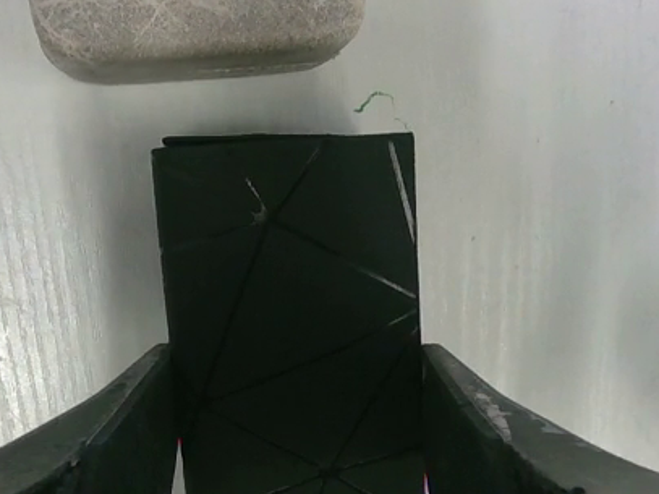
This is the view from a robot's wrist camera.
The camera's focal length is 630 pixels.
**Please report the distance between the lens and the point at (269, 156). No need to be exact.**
Approx. 124mm

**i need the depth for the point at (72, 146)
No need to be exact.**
Approx. 148mm

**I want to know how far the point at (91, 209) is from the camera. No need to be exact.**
Approx. 150mm

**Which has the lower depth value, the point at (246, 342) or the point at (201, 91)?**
The point at (246, 342)

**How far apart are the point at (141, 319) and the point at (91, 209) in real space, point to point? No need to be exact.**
Approx. 29mm

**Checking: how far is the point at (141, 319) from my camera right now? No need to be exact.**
Approx. 156mm

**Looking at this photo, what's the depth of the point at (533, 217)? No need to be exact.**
Approx. 181mm

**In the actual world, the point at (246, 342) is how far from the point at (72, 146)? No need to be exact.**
Approx. 65mm

